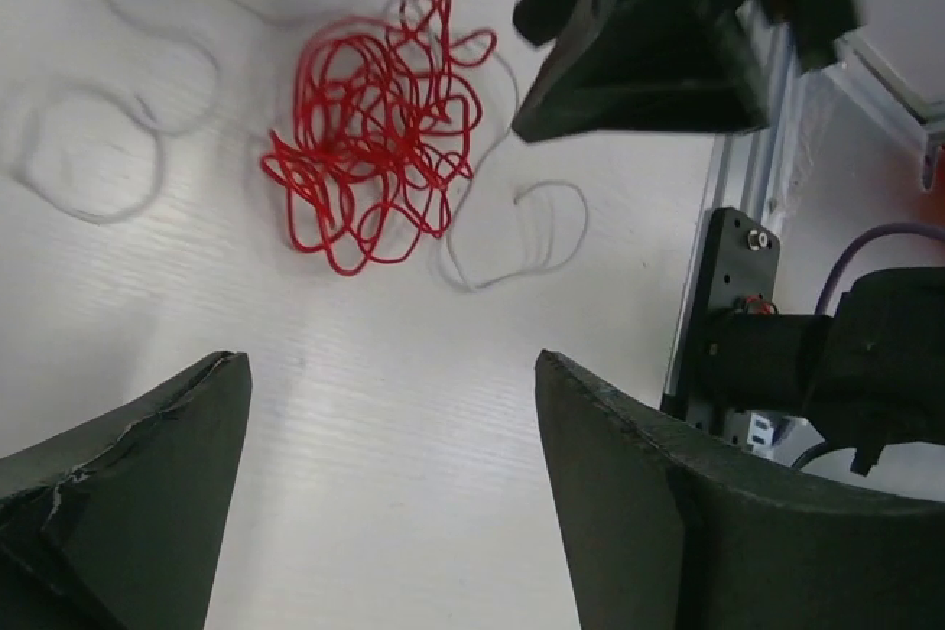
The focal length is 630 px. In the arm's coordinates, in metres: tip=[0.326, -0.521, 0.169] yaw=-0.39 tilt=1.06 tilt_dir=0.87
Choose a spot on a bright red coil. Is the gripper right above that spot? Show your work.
Bright red coil: pixel (386, 116)
Spot straight below the gripper: (247, 360)
Error right in the image ≈ 0.059 m
Error up in the image ≈ 0.113 m
Image right, in the arm's axes = (cos(yaw), sin(yaw)) = (cos(-0.39), sin(-0.39)) = (0.925, -0.380)
Image up, in the arm's axes = (-sin(yaw), cos(yaw)) = (0.380, 0.925)
Move = error right · image right + error up · image up = 0.059 · (0.925, -0.380) + 0.113 · (0.380, 0.925) = (0.098, 0.082) m
Target = tip + move = (0.326, -0.521) + (0.098, 0.082) = (0.424, -0.439) m
Distance to move = √(0.098² + 0.082²) = 0.128 m
Lined up (within 0.02 m)? 0.128 ≥ 0.02, so no
